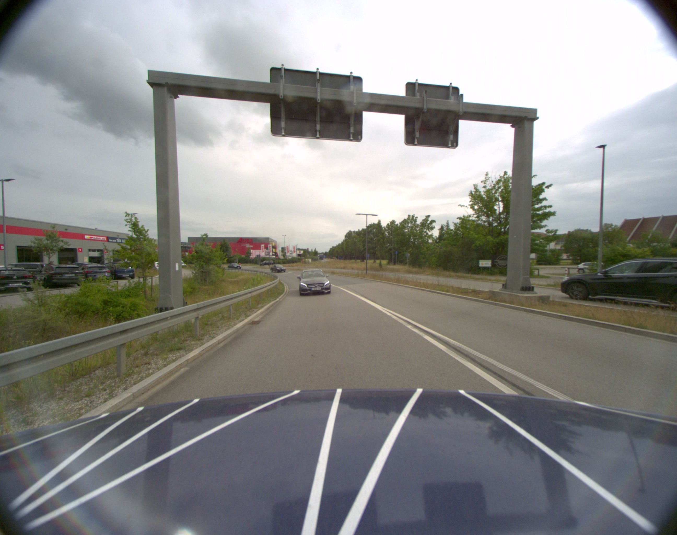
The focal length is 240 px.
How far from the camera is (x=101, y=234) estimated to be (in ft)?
140

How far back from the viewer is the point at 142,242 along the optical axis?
16.9 meters

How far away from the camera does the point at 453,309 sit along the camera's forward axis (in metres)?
8.16

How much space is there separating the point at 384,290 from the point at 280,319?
8239 millimetres

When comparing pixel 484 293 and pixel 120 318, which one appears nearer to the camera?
pixel 484 293

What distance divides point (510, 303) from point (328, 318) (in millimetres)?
6316

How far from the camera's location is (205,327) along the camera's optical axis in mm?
6951

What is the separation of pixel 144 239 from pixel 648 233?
118 metres

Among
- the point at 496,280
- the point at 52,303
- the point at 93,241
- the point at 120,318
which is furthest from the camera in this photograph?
the point at 93,241

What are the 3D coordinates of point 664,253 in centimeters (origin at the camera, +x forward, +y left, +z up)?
(6872, -9372, 498)

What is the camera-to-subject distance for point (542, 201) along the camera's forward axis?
21.0m

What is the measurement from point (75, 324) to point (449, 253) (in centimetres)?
3092

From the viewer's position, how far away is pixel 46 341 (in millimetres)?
9737

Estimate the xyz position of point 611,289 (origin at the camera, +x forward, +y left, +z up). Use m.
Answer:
(8.14, -9.32, -0.65)

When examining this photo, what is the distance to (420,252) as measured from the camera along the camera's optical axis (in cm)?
3639

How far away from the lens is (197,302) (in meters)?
21.9

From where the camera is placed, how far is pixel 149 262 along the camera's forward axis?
16582 mm

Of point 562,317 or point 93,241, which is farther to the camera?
point 93,241

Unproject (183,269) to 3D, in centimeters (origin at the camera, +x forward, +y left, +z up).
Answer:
(4425, 2909, 4)

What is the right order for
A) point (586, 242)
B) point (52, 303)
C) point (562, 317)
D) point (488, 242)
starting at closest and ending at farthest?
1. point (562, 317)
2. point (52, 303)
3. point (488, 242)
4. point (586, 242)

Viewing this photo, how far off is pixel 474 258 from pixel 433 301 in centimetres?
1684

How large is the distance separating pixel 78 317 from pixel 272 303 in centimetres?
1029
